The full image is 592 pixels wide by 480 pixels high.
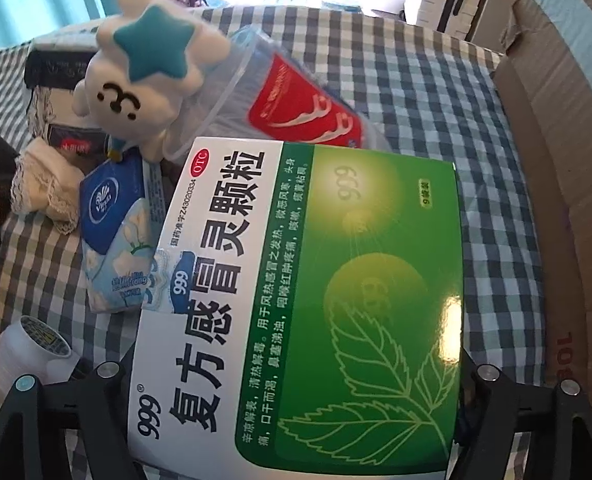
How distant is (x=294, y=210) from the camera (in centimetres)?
7.6

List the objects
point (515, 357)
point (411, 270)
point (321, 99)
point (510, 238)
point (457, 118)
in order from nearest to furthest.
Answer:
point (411, 270)
point (321, 99)
point (515, 357)
point (510, 238)
point (457, 118)

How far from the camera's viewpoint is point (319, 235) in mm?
74

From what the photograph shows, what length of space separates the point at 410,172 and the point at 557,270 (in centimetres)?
13.1

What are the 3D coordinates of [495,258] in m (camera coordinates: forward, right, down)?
(0.154, 0.112, 0.012)

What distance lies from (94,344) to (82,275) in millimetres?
41

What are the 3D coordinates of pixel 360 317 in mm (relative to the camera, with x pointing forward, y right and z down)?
(67, 14, 17)

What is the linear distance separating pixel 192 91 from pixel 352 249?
3.07 inches

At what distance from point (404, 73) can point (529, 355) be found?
21.3 cm

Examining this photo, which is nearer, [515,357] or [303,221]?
[303,221]

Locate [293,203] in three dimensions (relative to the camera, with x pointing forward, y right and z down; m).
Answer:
(0.076, 0.000, -0.009)

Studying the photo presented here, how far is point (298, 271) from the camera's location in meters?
0.071

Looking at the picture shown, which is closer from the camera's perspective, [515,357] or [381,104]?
[515,357]

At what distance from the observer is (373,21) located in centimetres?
22.1

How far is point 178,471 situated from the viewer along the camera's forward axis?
55mm

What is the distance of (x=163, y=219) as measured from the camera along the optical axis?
0.136 meters

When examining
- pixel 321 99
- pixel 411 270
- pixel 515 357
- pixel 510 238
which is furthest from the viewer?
pixel 510 238

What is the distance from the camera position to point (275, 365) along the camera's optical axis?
0.064 metres

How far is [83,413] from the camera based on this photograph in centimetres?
5.4

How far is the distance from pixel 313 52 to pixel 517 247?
0.659 feet

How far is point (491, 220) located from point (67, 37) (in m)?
0.274

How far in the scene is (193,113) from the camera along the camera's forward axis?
0.328 ft

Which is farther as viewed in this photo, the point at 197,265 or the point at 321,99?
the point at 321,99
